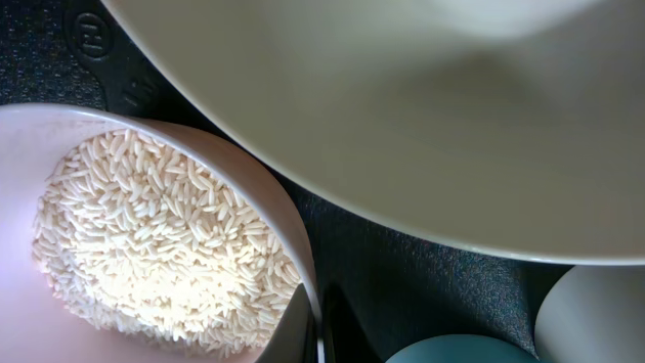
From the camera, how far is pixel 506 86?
0.093 meters

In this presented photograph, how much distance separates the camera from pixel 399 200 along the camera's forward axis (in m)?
0.066

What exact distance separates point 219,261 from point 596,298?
12.2cm

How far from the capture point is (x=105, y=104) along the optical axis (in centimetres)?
11.1

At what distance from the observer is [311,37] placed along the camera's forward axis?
90 millimetres

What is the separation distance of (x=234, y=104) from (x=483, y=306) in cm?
11.6

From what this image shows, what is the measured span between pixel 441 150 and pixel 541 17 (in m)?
0.051

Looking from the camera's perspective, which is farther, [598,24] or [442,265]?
[442,265]

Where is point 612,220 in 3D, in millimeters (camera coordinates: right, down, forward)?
(57, 8, 64)

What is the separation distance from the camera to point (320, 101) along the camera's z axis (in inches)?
3.20

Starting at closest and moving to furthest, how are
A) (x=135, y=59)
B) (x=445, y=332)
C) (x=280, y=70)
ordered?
(x=280, y=70) → (x=135, y=59) → (x=445, y=332)

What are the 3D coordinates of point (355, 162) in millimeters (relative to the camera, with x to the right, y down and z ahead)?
(7, -4, 71)

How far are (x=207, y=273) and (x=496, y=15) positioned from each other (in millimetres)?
118

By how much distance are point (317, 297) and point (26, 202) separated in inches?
4.03

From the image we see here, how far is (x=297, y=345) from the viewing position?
0.200ft

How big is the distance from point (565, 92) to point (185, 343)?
0.152m

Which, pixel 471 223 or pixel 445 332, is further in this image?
pixel 445 332

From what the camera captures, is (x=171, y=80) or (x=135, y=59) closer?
(x=171, y=80)

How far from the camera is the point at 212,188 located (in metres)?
0.105

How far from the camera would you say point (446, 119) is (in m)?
0.088

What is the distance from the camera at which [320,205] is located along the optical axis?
0.117 metres

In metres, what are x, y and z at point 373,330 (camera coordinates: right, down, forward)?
(0.020, 0.060, 0.133)

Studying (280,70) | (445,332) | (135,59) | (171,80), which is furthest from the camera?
(445,332)
